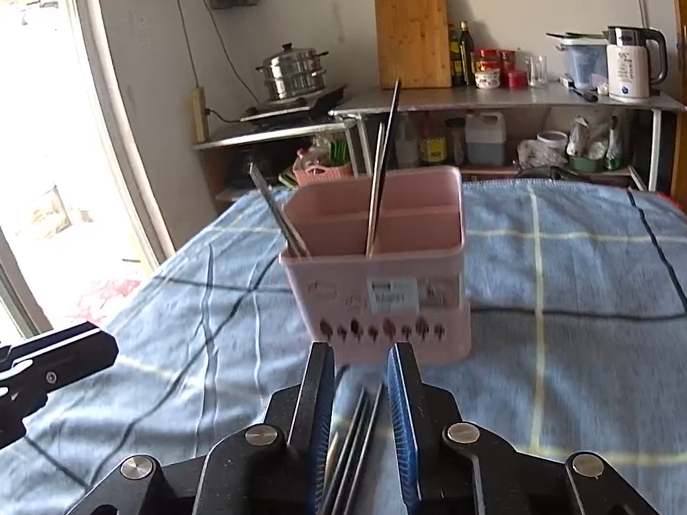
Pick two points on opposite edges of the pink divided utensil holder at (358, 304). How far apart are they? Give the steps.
Real size ≈ 13.8 cm
Opposite edges: (287, 275), (463, 264)
Size in pixels = sqrt((463 - 287)^2 + (275 - 264)^2) = 176 px
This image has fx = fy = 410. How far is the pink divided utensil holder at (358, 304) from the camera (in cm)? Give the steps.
Distance = focal length * real size / size in pixels = 410 * 13.8 / 176 = 32.1 cm
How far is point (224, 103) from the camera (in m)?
1.710
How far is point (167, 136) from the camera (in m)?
1.463
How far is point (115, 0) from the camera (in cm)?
110.7
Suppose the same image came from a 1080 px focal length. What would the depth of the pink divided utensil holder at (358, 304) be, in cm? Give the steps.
Distance = focal length * real size / size in pixels = 1080 * 13.8 / 176 = 84.7 cm
